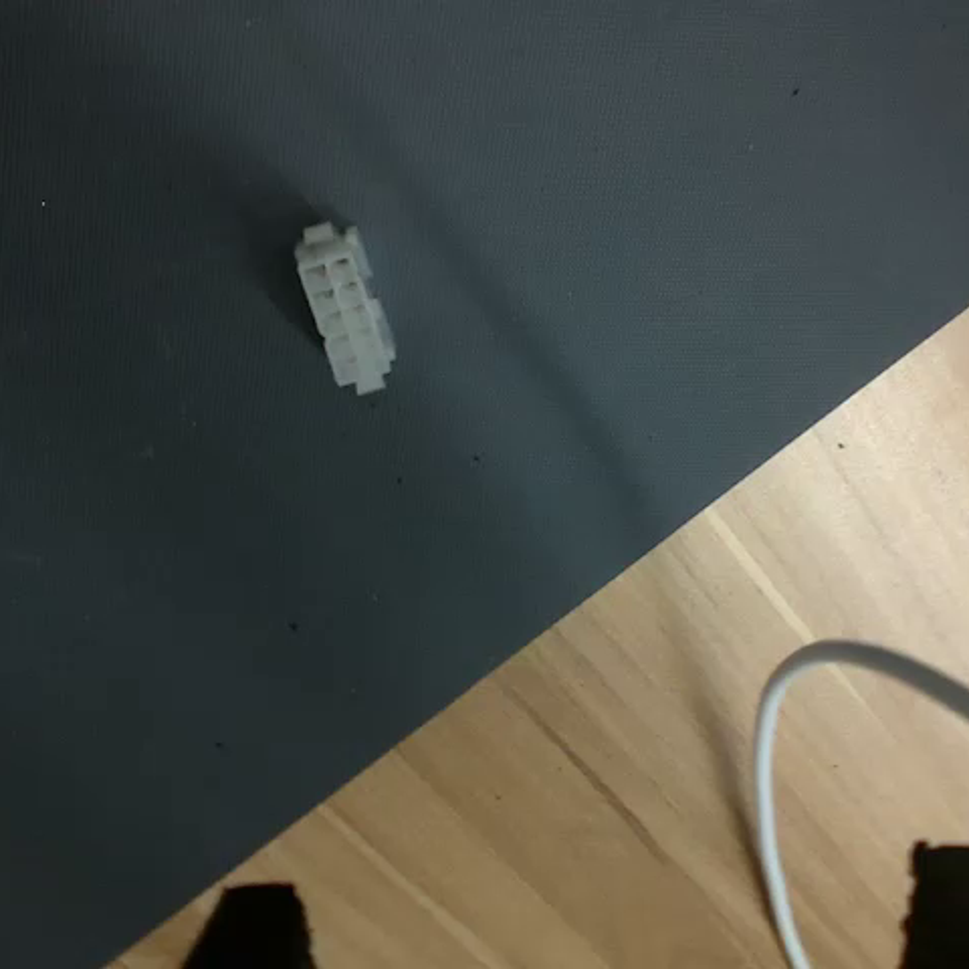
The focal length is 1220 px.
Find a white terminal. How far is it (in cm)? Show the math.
Location: (348, 305)
Opposite edges: (318, 224), (374, 392)
Size in pixels = sqrt((374 - 318)^2 + (392 - 224)^2) = 177 px
Real size: about 3.1 cm
Distance = focal length * real size / size in pixels = 1220 * 3.1 / 177 = 21.4 cm
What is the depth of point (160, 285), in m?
0.233
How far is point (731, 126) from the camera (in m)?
0.240
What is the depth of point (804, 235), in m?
0.249
